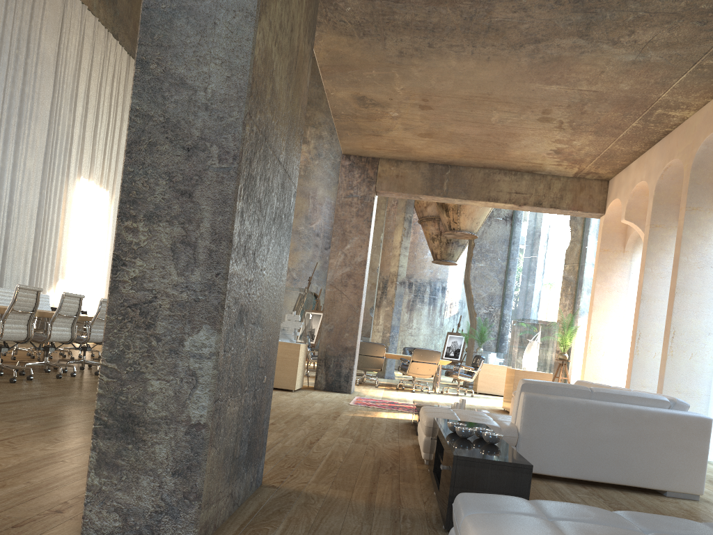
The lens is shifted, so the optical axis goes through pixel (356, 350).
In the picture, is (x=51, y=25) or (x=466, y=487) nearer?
(x=466, y=487)

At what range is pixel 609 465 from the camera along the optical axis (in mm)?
4434

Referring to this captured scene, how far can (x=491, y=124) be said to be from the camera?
7.91m

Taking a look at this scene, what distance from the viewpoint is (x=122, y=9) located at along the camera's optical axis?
59.4ft

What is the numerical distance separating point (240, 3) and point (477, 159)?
7656mm

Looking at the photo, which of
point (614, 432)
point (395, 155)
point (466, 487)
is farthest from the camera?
point (395, 155)

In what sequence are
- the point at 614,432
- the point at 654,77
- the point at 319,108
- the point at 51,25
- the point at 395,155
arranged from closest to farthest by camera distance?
the point at 614,432 → the point at 654,77 → the point at 395,155 → the point at 51,25 → the point at 319,108

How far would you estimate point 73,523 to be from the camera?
7.87 ft

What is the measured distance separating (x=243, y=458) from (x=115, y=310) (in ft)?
3.10

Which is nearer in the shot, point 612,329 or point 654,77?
point 654,77

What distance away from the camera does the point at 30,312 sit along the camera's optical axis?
257 inches

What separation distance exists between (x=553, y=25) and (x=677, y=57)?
129 centimetres

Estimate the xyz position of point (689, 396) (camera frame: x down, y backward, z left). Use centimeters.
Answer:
(51, -683, -372)

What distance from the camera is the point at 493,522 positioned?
1.78 meters

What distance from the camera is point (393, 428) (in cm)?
639

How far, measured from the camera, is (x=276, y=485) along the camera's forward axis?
3392mm

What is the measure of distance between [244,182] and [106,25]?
60.6ft

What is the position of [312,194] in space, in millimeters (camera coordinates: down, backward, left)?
(-6054, -23824, 1721)

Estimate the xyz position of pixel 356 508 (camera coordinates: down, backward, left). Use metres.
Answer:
(0.80, -3.10, 0.00)

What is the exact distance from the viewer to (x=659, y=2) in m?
4.93

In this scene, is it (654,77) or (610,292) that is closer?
(654,77)

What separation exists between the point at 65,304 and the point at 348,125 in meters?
4.45

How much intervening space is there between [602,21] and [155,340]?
5.03 m
